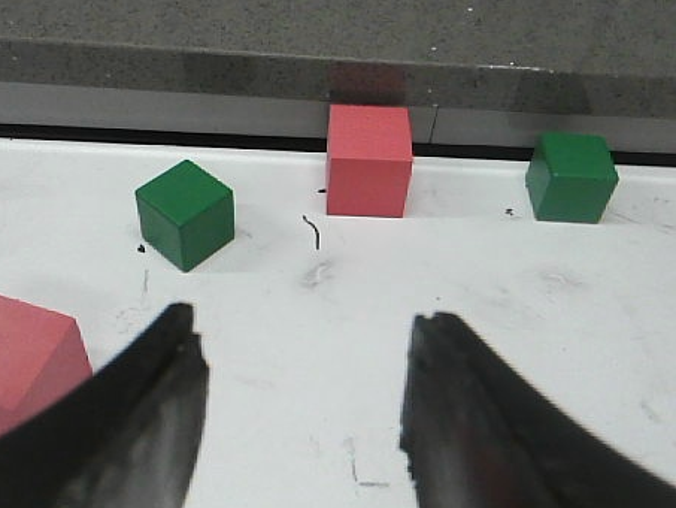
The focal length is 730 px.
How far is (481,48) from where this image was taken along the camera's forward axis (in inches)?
21.55

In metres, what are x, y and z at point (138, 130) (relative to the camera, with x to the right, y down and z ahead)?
(-0.166, -0.102, 0.598)

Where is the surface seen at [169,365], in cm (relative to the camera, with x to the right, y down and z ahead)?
(-2.3, 1.5, 10.0)

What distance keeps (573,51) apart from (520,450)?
0.524m

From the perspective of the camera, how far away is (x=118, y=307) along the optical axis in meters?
0.489

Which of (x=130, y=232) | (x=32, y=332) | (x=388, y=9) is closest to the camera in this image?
(x=32, y=332)

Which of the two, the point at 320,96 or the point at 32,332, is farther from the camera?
the point at 320,96

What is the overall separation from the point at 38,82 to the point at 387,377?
0.340 m

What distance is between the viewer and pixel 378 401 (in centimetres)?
45.9

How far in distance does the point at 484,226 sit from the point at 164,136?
0.269 meters

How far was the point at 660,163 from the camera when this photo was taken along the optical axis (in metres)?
0.620

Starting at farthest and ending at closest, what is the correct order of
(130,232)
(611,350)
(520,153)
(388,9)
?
(520,153)
(388,9)
(130,232)
(611,350)

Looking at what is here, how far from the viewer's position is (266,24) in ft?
1.804

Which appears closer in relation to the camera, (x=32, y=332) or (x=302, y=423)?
(x=32, y=332)

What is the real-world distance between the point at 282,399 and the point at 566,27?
0.363m

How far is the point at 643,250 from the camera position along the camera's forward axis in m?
0.556

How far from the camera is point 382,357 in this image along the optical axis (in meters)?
0.479

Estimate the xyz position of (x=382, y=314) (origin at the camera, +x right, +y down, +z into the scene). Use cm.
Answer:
(3.0, 4.1, 50.1)

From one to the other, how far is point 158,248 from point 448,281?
206 mm

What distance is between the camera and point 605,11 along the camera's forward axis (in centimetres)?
59.5

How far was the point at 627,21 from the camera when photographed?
0.586 m

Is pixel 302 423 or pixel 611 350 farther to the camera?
pixel 611 350

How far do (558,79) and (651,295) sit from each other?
6.60 inches
